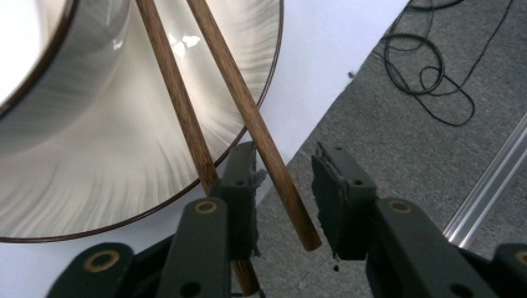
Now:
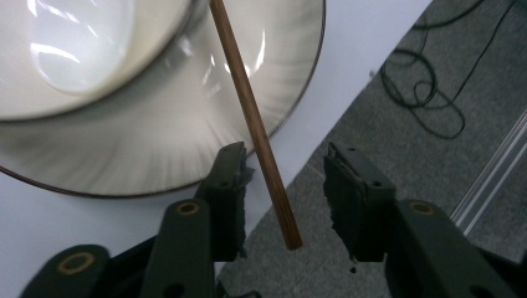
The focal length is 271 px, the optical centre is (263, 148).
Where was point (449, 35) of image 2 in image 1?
[457, 16]
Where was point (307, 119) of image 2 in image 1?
[276, 131]
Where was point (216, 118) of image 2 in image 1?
[167, 137]
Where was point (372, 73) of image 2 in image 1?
[351, 74]
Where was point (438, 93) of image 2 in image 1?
[445, 79]
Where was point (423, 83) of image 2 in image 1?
[429, 69]
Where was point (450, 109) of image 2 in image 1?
[459, 95]
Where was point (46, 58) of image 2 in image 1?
out of view
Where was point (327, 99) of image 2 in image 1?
[299, 107]
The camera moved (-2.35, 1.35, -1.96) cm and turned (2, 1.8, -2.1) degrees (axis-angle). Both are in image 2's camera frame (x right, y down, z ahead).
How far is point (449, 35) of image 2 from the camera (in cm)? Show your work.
Match in image 1: (457, 16)
Lens distortion: small
Without the rotation = (457, 16) rotated by (-2, -1.8, 2.1) degrees = (446, 37)
Parallax in x = 446 - 449 = -3 px, too small to triangulate
Estimated depth: about 88.8 cm
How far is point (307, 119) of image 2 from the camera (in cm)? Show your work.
Match in image 1: (276, 131)
Lens distortion: small
Without the rotation = (276, 131) rotated by (-2, -1.8, 2.1) degrees = (268, 141)
Parallax in x = 268 - 307 = -39 px
Pixels from centre = 268 - 263 = 5 px
Depth = (focal length * move right - pixels from centre * move ahead) / parallax = (271 * (-2.35) - 5 * (-1.96)) / (-39) = (-636.85 - (-9.8)) / (-39) = -627.05 / (-39) = 16.1 cm
